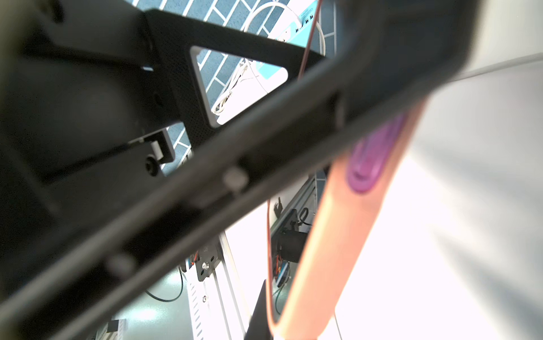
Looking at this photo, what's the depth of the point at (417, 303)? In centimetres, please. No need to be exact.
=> 16 cm.
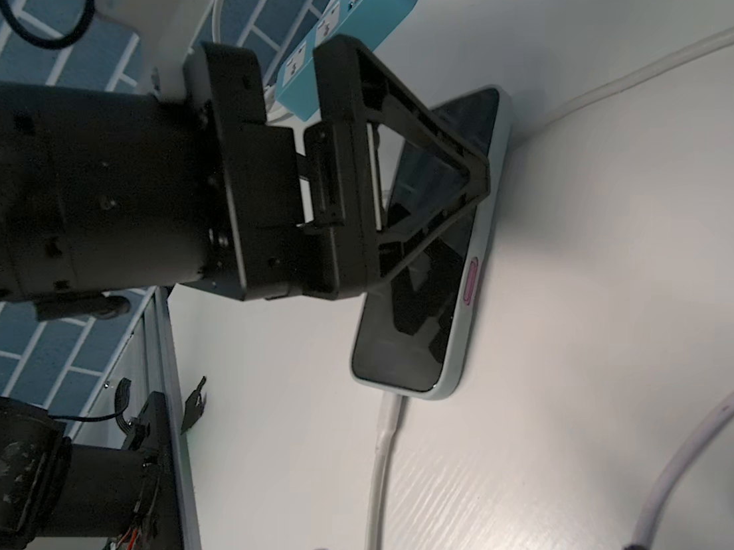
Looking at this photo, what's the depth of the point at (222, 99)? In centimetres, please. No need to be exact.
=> 14 cm.
